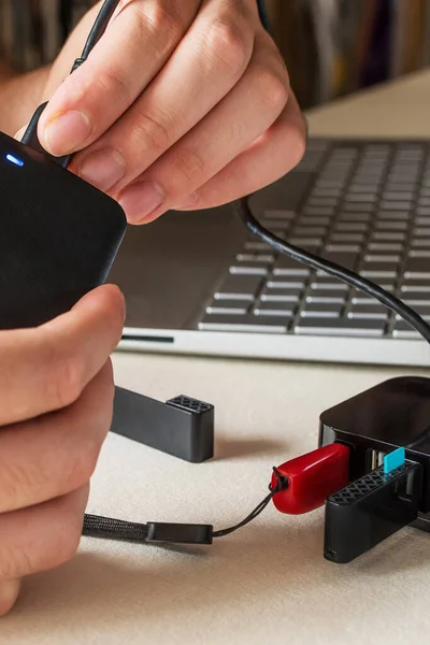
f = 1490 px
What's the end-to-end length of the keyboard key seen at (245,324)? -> 0.037 m
